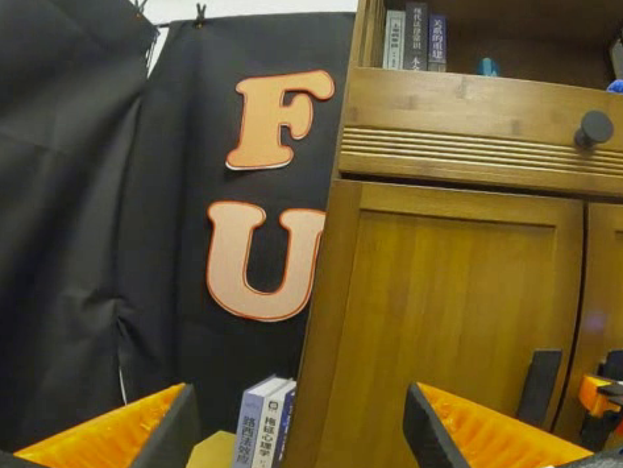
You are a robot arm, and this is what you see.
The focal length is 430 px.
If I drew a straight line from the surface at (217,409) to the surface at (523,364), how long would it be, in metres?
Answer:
approx. 0.833 metres
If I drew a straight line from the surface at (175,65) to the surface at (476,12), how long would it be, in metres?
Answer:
approx. 0.867 metres
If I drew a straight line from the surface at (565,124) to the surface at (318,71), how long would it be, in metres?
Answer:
approx. 0.728 metres
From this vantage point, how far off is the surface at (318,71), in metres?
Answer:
approx. 0.984 metres
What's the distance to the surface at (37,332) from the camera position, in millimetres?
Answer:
approx. 800 millimetres
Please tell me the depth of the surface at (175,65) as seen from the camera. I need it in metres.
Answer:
approx. 1.127 metres
